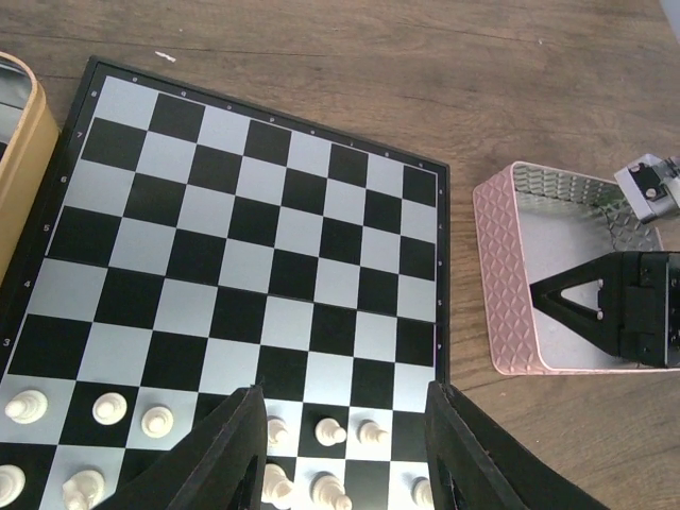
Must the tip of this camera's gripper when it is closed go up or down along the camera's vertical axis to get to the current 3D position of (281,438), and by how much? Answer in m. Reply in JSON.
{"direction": "down", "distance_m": 0.070}

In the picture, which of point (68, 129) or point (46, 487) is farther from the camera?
point (68, 129)

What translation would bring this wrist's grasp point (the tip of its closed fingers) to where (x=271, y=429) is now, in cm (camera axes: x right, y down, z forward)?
(-4.3, 6.4, 14.5)

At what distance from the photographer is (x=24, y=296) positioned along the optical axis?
22.2 centimetres

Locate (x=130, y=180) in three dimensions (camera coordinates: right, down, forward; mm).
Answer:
(-134, -49, 259)

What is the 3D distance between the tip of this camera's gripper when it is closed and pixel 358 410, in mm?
186

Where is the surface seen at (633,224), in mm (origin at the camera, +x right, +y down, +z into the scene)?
(288, -34, 409)

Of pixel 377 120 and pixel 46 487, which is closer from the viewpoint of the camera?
pixel 46 487

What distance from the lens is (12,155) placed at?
20.4 centimetres

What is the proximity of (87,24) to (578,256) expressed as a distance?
0.46 meters

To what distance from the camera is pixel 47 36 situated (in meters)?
0.28

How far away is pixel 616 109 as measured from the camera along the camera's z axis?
0.51m

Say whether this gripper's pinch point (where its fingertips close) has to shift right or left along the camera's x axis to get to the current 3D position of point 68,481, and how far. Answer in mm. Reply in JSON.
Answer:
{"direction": "left", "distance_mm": 127}

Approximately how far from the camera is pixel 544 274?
1.256 feet

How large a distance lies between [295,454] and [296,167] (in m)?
0.19

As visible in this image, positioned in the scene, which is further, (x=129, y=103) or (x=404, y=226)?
(x=404, y=226)

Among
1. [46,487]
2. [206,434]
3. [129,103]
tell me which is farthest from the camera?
[129,103]

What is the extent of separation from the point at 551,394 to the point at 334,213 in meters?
0.24

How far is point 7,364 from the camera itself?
0.691 feet

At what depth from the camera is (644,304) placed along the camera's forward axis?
9.47 inches

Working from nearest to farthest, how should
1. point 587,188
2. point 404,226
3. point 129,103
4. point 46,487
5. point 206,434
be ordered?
point 206,434 → point 46,487 → point 129,103 → point 404,226 → point 587,188

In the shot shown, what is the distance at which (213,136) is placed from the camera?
11.35 inches

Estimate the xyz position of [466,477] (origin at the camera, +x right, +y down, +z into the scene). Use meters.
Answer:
(0.020, 0.035, 0.066)

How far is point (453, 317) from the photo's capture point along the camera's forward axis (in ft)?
1.10

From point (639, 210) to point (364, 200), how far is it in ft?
0.59

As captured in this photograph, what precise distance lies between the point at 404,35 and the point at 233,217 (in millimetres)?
271

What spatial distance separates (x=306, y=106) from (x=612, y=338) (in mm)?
279
